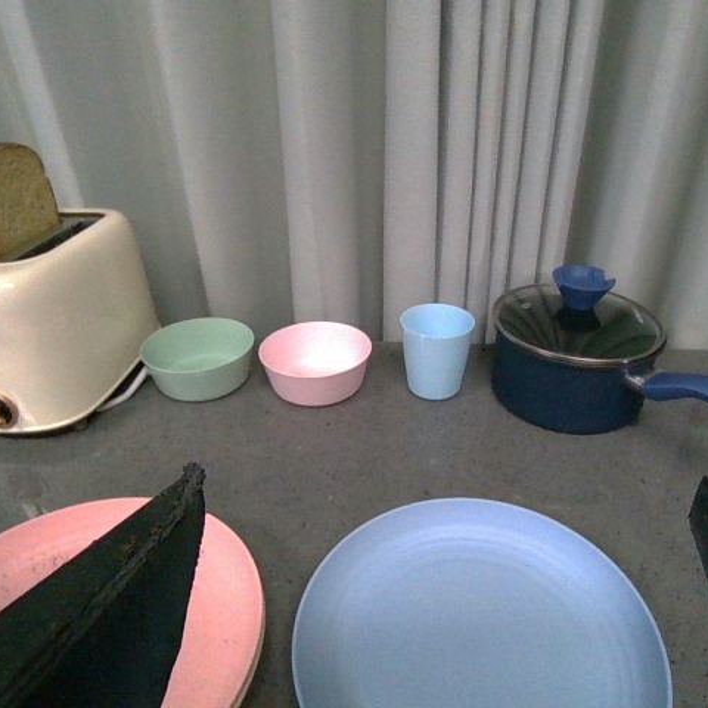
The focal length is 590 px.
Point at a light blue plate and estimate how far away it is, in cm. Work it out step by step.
Pixel: (452, 604)
Opposite edges: (301, 603), (643, 603)
Size in the image = 643 - 301 = 342 px
Physical size ≈ 21.7 cm
Depth = focal length * physical size / size in the image = 590 * 21.7 / 342 = 37.4 cm
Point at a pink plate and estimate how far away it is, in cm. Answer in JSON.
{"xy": [223, 634], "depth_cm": 36.3}
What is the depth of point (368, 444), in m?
0.549
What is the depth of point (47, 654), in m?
0.061
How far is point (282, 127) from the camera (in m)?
0.589
